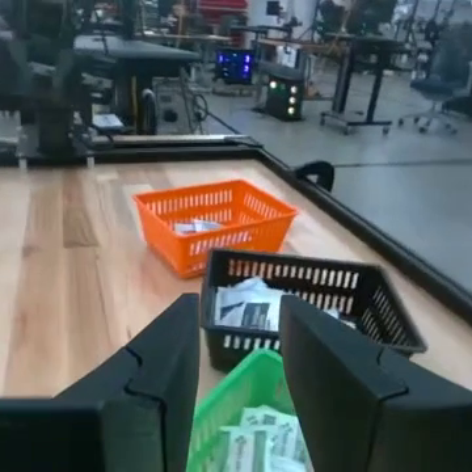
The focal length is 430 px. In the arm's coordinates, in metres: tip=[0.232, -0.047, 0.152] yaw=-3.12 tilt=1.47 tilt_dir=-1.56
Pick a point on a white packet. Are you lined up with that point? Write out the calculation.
White packet: pixel (247, 441)
Spot straight below the gripper: below the image
Offset right in the image ≈ 0.029 m
Offset up in the image ≈ 0.069 m
Image right, in the arm's axes = (cos(yaw), sin(yaw)) = (cos(-3.12), sin(-3.12)) = (-1.000, -0.022)
Image up, in the arm's axes = (-sin(yaw), cos(yaw)) = (0.022, -1.000)
Move = offset right · image right + offset up · image up = 0.029 · (-1.000, -0.022) + 0.069 · (0.022, -1.000) = (-0.027, -0.070) m
Goal = tip + move = (0.232, -0.047) + (-0.027, -0.070) = (0.205, -0.117) m
Distance to move = √((-0.027)² + (-0.070)²) = 0.075 m
Lined up (within 0.02 m)? 0.075 ≥ 0.02, so no
